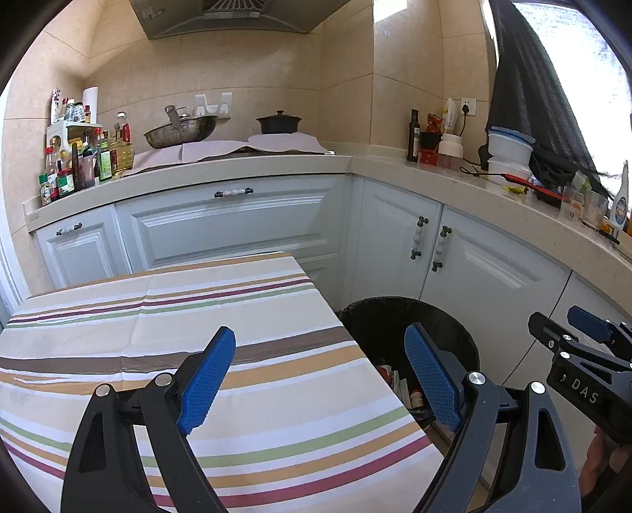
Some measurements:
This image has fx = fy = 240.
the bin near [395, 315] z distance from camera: 19.2in
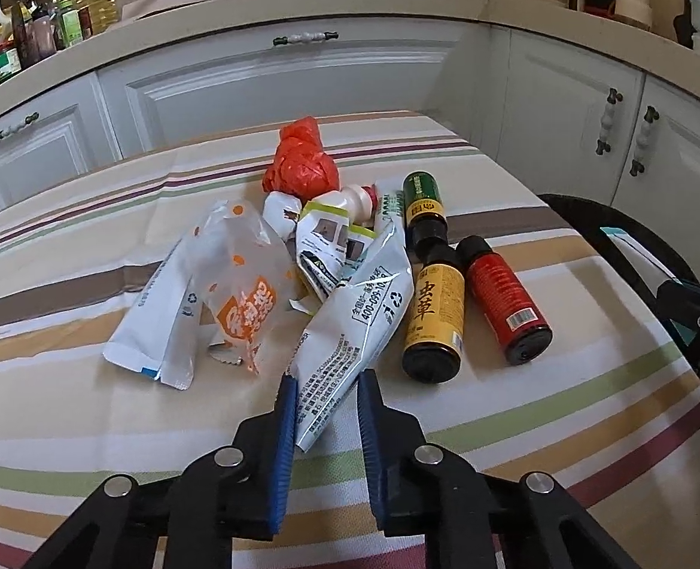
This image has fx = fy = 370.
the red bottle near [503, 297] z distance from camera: 6.0in
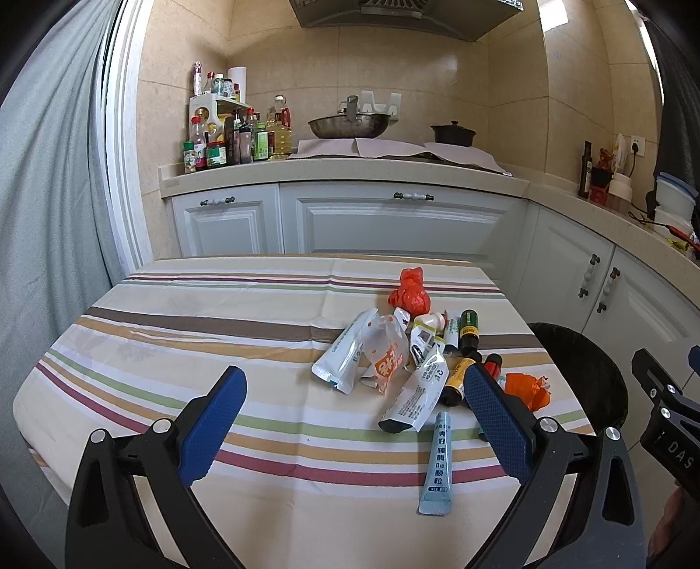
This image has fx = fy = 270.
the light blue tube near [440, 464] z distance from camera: 6.5in
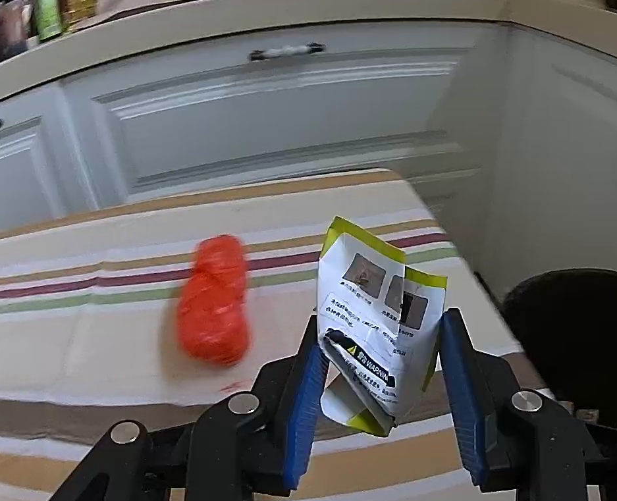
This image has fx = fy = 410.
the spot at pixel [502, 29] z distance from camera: 23.2in
